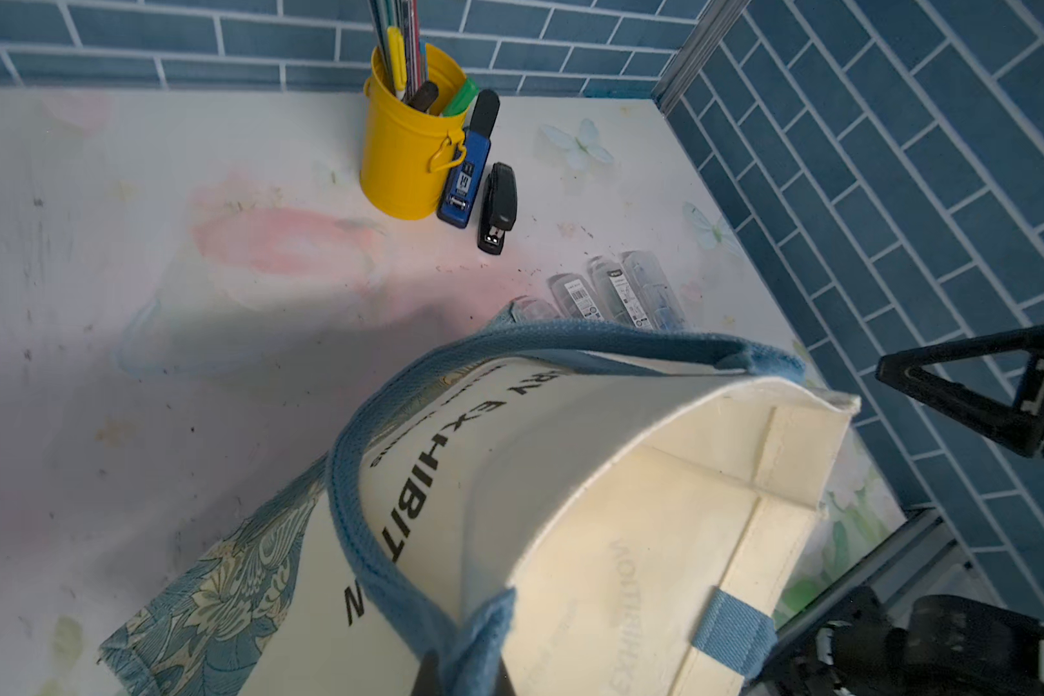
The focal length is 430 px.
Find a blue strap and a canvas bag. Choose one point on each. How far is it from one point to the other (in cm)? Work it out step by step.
Blue strap: pixel (735, 635), depth ≈ 23.4 cm
Canvas bag: pixel (645, 519), depth ≈ 23.9 cm
Gap across the image ≈ 7.4 cm
Depth gap = 23.9 − 23.4 = 0.5 cm
Total distance = √(gap across the image² + depth gap²) = √(7.4² + 0.5²) = 7.4 cm
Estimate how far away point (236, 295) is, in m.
0.39
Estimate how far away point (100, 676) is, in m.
0.28
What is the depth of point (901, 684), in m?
0.36
